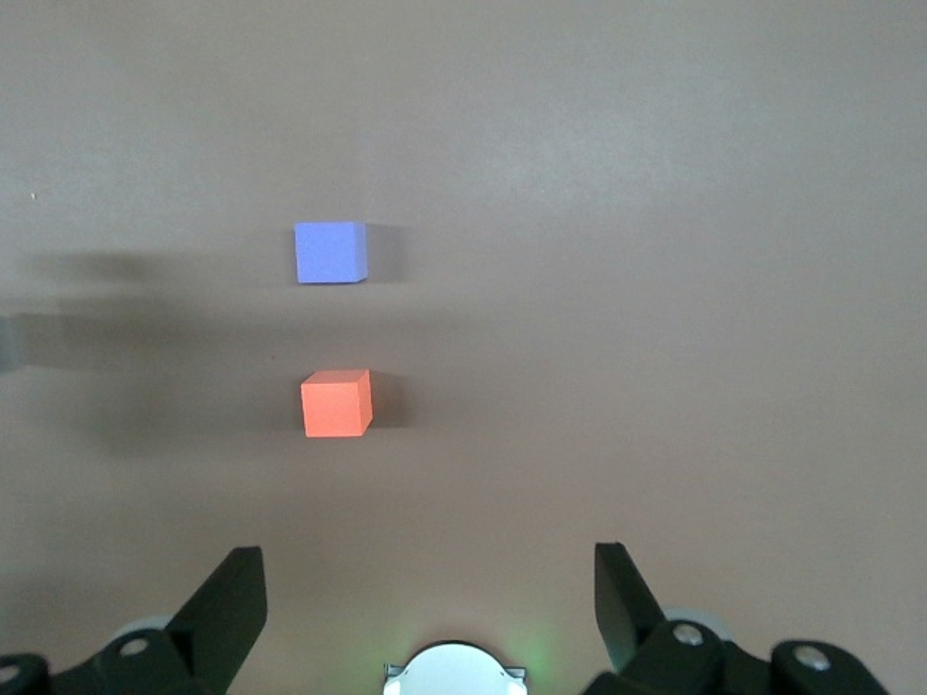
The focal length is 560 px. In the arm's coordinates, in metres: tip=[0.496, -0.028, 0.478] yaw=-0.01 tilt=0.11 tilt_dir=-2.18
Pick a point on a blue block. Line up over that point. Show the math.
Blue block: pixel (329, 246)
Spot straight below the gripper: (478, 317)
Gap right in the image ≈ -0.147 m
Gap up in the image ≈ 0.082 m
Image right, in the arm's axes = (cos(yaw), sin(yaw)) = (cos(-0.01), sin(-0.01)) = (1.000, -0.010)
Image up, in the arm's axes = (-sin(yaw), cos(yaw)) = (0.010, 1.000)
Move = gap right × image right + gap up × image up = -0.147 × (1.000, -0.010) + 0.082 × (0.010, 1.000) = (-0.146, 0.083) m
Target = tip + move = (0.496, -0.028) + (-0.146, 0.083) = (0.350, 0.055) m
Length of the move = √((-0.146)² + 0.083²) = 0.168 m
Lined up to begin with (within 0.02 m)? 0.168 ≥ 0.02, so no
